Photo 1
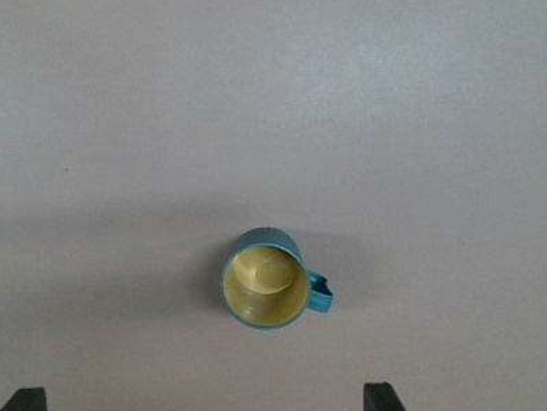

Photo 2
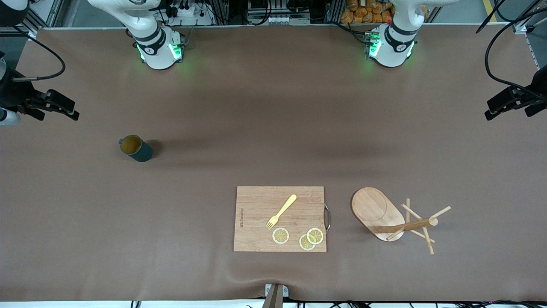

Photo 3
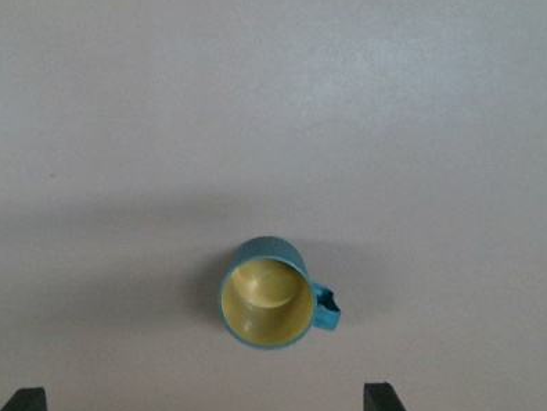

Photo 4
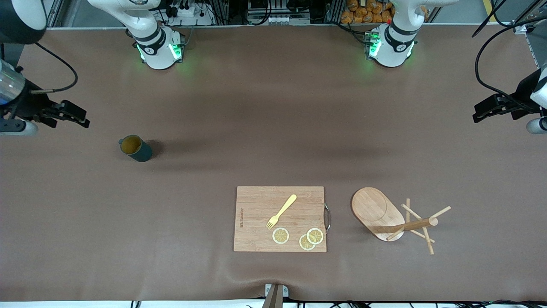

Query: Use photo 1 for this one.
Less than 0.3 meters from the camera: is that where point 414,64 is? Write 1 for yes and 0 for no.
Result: 0
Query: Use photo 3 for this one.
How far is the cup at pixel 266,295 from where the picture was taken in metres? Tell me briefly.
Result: I'd estimate 0.549 meters.
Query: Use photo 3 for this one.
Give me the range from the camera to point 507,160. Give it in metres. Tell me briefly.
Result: Roughly 0.537 meters.
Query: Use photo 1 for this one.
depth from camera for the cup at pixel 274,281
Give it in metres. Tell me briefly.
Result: I'd estimate 0.590 meters.
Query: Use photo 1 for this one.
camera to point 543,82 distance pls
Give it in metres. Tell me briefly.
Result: Looks like 0.569 meters.
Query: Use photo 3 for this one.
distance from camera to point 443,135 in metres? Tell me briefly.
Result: Maybe 0.533 meters.
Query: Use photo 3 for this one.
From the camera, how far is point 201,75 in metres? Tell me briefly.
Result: Estimated at 0.523 meters.
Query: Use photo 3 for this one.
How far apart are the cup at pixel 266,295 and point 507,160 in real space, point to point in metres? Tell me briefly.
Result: Best guess: 0.273 meters.
